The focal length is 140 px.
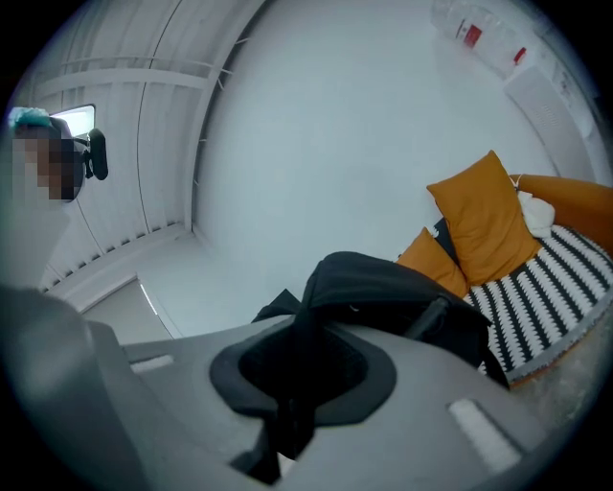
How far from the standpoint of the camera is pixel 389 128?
1.882ft

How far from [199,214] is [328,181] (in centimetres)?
190.7

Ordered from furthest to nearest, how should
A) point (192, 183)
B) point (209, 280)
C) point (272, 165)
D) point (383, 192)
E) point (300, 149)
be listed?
point (209, 280)
point (192, 183)
point (272, 165)
point (300, 149)
point (383, 192)

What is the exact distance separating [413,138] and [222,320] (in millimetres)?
2404

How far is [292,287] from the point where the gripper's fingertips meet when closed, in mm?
1360

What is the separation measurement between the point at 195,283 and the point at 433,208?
8.215 feet

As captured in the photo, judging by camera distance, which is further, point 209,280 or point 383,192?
point 209,280

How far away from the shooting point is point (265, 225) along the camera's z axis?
125.0cm

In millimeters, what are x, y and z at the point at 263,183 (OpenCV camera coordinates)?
(-349, -497, 1087)

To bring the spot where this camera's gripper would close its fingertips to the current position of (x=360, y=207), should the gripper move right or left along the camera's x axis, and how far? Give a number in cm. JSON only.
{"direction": "right", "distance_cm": 32.8}

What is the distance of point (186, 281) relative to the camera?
157.7cm

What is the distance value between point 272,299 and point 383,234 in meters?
1.44

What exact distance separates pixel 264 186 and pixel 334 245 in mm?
720

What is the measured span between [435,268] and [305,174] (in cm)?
92.2

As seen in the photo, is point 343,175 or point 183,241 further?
point 183,241

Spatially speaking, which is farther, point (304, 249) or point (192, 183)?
point (192, 183)

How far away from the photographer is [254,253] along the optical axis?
148.4cm

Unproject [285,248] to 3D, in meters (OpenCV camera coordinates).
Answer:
(-0.185, 0.030, 1.243)

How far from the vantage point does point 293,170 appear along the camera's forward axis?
0.93 metres

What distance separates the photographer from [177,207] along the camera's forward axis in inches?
65.51

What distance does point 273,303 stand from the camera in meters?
1.31

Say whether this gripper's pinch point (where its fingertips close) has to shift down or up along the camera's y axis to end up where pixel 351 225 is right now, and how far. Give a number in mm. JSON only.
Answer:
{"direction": "up", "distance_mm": 178}

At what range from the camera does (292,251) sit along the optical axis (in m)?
1.22

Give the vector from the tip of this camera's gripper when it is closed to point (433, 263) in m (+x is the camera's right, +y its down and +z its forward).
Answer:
(0.608, 0.032, 0.452)

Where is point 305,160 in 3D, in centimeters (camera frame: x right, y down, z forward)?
(-1.4, -55.3, 86.4)

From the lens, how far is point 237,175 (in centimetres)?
119.1

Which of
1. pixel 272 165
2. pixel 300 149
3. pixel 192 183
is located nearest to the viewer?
pixel 300 149
